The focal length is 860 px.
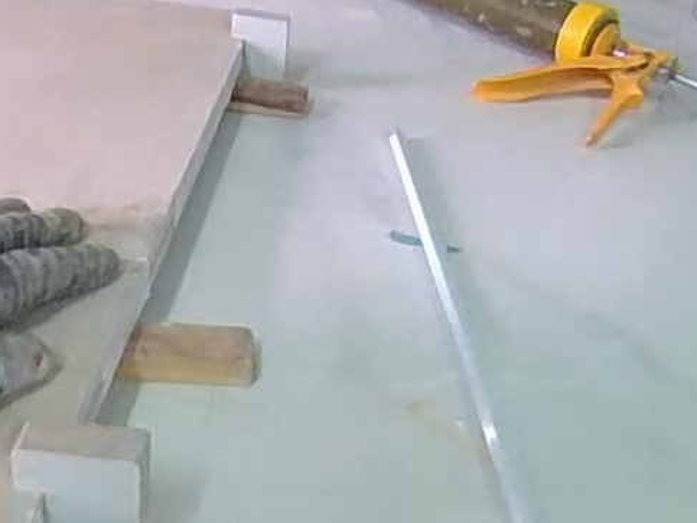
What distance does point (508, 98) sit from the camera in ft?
2.22

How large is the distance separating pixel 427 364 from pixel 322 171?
0.19 meters

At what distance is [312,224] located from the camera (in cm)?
51.4

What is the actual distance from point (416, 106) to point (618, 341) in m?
0.28

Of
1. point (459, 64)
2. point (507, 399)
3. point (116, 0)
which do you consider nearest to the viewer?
point (507, 399)

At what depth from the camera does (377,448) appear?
1.233 feet

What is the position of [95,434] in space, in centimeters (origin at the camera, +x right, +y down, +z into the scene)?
(-8.4, 5.7, 29.8)

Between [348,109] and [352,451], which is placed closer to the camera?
[352,451]

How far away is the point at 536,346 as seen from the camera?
440mm

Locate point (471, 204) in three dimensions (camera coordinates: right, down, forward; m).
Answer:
(0.079, -0.037, 0.545)

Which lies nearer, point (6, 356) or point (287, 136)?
point (6, 356)

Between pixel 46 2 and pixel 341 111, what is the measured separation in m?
0.24

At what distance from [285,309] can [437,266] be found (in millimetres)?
96

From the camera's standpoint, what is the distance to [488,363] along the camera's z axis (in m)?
0.42

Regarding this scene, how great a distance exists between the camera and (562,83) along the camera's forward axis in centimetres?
69.0

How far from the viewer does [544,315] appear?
18.09 inches

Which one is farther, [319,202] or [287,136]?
[287,136]

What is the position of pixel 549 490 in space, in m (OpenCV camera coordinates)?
(0.085, 0.096, 0.363)

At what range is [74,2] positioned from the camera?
667 mm

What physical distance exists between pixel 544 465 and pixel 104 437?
7.31 inches

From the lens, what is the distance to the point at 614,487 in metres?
0.37

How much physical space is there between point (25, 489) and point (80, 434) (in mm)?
26

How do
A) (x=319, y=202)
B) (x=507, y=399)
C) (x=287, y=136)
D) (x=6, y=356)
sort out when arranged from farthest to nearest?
(x=287, y=136)
(x=319, y=202)
(x=507, y=399)
(x=6, y=356)
